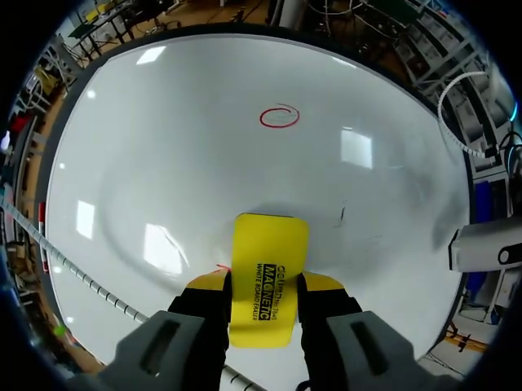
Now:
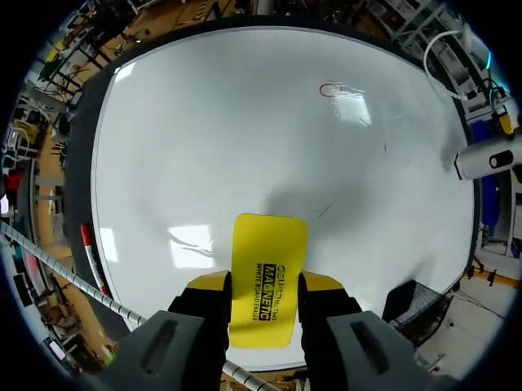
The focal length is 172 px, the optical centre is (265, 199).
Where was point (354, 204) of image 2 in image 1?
hidden
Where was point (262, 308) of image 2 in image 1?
moved
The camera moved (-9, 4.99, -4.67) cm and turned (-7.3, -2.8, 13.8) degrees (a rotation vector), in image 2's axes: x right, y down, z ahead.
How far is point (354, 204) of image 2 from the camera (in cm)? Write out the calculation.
In image 1: hidden, so can't triangulate
Depth ≈ 18.4 cm
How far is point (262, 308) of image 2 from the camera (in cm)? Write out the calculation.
In image 1: it moved, so can't triangulate
Depth ≈ 9.3 cm
